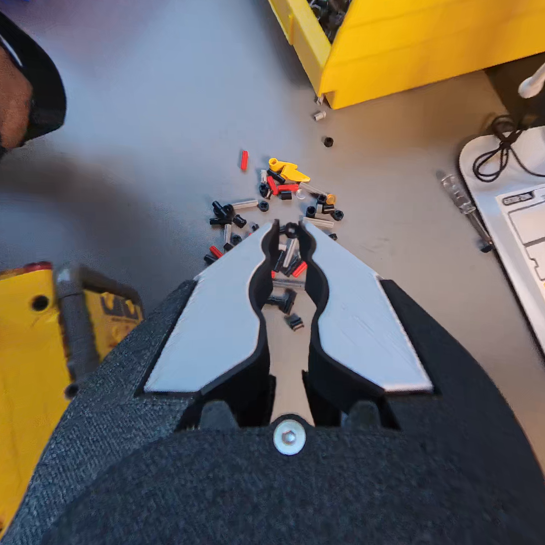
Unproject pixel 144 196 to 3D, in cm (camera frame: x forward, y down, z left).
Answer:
(22.7, -6.1, 9.8)

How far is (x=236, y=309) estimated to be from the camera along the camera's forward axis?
0.086 metres

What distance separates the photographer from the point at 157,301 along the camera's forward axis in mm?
207

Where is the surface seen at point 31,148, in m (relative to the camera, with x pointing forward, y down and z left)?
(0.243, -0.104, 0.196)

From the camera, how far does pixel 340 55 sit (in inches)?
7.02

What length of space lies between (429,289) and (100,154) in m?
0.277

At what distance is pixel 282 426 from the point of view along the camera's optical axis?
5.7cm

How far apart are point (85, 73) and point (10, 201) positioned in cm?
13.3

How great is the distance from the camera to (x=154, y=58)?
0.262 metres

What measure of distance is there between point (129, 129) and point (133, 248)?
0.108m

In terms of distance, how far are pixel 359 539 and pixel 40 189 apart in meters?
0.289

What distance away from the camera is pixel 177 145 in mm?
237

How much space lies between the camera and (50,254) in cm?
21.9

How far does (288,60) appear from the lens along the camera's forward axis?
0.255 m

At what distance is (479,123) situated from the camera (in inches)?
8.96

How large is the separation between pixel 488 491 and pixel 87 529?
0.061m

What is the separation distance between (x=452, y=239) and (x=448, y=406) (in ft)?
0.601

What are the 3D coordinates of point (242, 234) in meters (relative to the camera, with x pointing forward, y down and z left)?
(0.215, -0.030, 0.021)
